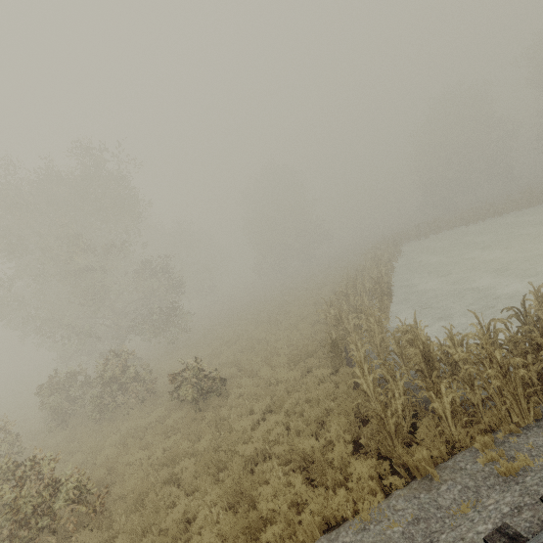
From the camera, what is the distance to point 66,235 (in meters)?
20.1

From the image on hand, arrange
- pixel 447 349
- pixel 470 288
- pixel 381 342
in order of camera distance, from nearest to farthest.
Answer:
pixel 447 349 < pixel 381 342 < pixel 470 288

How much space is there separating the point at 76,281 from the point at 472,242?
31666 millimetres

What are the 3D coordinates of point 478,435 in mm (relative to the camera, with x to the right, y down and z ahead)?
(3790, 3005, 5928)

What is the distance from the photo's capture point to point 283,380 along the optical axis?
12162 millimetres

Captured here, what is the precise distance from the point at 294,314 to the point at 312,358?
339 inches

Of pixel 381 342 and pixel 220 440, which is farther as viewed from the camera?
pixel 381 342

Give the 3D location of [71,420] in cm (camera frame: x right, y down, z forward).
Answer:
(-1060, 788, 1649)

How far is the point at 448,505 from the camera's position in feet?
16.7

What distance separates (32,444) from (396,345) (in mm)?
16718

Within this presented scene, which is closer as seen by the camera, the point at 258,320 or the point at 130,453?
the point at 130,453

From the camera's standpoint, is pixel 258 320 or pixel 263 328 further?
pixel 258 320

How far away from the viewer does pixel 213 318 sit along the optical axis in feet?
104

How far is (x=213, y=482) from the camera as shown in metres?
8.08

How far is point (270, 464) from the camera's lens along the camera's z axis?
783 centimetres

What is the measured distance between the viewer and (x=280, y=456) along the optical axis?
8.13 meters

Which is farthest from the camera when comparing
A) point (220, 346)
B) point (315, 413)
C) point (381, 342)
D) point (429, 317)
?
point (220, 346)
